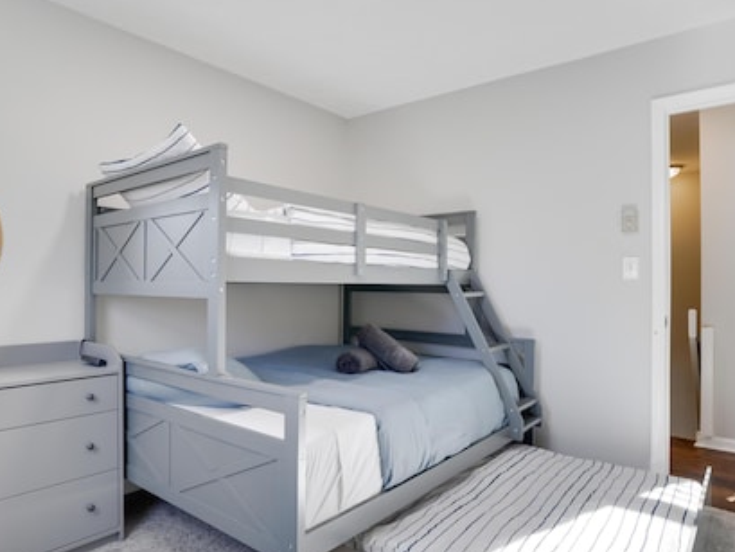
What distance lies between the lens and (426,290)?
3.62m

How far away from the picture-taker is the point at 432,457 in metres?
2.21

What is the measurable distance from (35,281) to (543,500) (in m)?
2.51

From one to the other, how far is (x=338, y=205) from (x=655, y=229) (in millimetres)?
1780

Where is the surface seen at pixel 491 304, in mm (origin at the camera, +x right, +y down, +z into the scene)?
(813, 194, 3330)

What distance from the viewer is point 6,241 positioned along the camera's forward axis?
214cm

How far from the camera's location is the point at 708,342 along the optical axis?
12.4 feet

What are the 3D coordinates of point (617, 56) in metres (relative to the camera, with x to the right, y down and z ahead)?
(1.42, -1.25, 2.94)

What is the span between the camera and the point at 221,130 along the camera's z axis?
308 cm

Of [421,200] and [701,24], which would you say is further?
[421,200]

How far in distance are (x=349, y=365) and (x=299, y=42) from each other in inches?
72.5

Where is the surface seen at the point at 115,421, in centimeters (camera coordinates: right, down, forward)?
(-114, 66, 214)

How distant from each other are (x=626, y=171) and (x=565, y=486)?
175 centimetres

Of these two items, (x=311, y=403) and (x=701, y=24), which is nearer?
(x=311, y=403)

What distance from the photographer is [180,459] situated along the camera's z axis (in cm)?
195

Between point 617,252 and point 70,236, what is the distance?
2954 millimetres

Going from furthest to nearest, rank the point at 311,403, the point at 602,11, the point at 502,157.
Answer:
the point at 502,157 > the point at 602,11 > the point at 311,403

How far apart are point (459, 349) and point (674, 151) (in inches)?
109

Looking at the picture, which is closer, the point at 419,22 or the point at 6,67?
the point at 6,67

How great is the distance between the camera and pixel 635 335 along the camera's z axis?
285 cm

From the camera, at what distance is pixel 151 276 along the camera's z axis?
204 cm

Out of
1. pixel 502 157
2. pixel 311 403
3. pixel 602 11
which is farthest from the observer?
pixel 502 157

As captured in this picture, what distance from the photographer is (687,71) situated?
2750 mm
